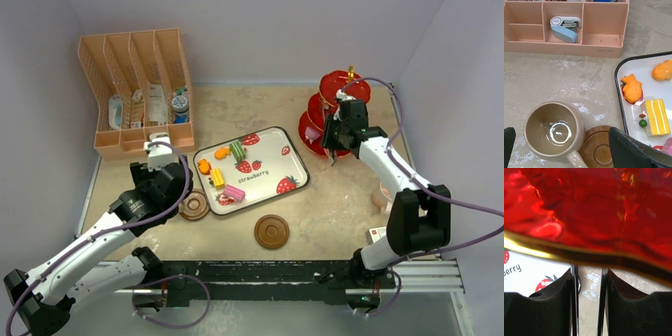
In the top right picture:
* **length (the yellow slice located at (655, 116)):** 7 cm
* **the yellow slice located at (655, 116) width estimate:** 4 cm
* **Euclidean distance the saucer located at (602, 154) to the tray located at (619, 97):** 11 cm
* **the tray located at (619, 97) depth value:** 32 cm
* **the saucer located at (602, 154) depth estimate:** 31 cm
